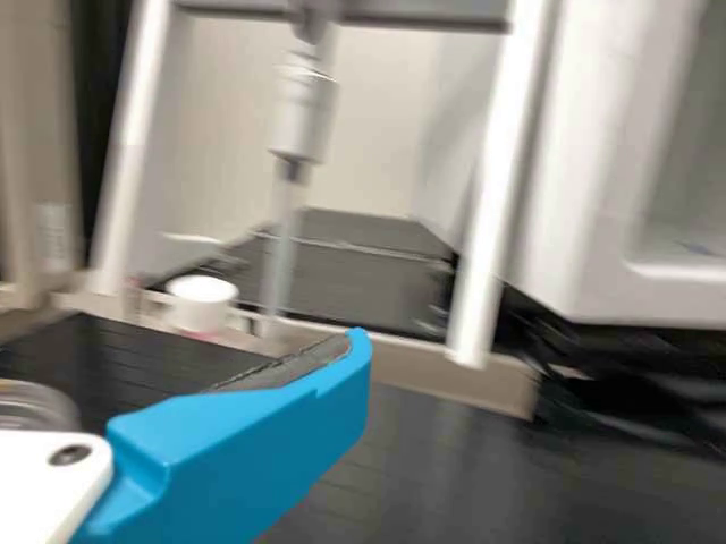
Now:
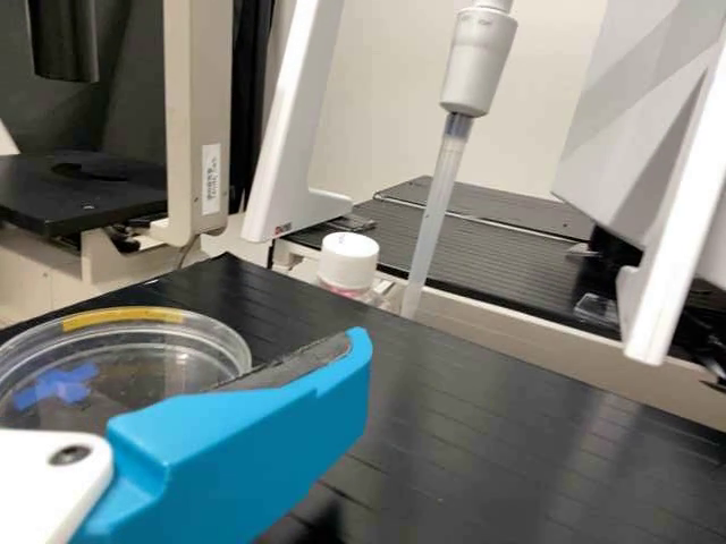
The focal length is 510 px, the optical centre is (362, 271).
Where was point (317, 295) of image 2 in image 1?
[179, 342]
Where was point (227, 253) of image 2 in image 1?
[81, 312]
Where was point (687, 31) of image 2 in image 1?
[485, 75]
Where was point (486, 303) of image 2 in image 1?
[345, 329]
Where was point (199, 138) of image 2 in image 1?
[38, 199]
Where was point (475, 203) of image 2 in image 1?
[349, 231]
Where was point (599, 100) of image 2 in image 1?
[435, 134]
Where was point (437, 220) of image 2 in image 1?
[284, 259]
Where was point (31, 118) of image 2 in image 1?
out of view
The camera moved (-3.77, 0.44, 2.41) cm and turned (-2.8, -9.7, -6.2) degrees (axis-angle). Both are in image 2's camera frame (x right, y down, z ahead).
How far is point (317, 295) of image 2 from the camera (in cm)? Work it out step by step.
In image 1: (179, 342)
Lens distortion: small
With the camera's turn undone = (179, 342) rotated by (2.8, 9.7, 6.2) degrees = (267, 300)
Parallax in x = 267 - 317 = -50 px
Pixels from centre = 267 - 362 = -95 px
Depth = (focal length * move right - pixels from centre * move ahead) / parallax = (510 * (-3.77) - (-95) * 2.41) / (-50) = (-1922.7 - (-228.95)) / (-50) = -1693.75 / (-50) = 33.9 cm
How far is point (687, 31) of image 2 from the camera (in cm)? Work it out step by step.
In image 1: (485, 75)
Lens distortion: small
With the camera's turn undone = (485, 75) rotated by (2.8, 9.7, 6.2) degrees = (609, 53)
Parallax in x = 609 - 687 = -78 px
Pixels from centre = 609 - 362 = 247 px
Depth = (focal length * move right - pixels from centre * move ahead) / parallax = (510 * (-3.77) - 247 * 2.41) / (-78) = (-1922.7 - 595.27) / (-78) = -2517.97 / (-78) = 32.3 cm
